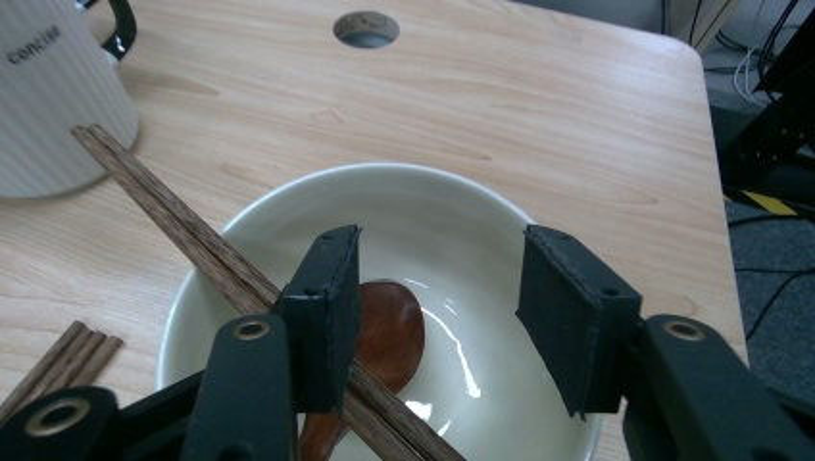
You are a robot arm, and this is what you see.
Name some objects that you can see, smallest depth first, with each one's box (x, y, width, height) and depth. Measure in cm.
1. brown wooden spoon: [300, 280, 125, 181], 15.7 cm
2. white bowl: [158, 163, 442, 298], 16.5 cm
3. brown wooden chopstick: [0, 321, 123, 104], 16.9 cm
4. white ribbed mug: [0, 0, 138, 198], 17.7 cm

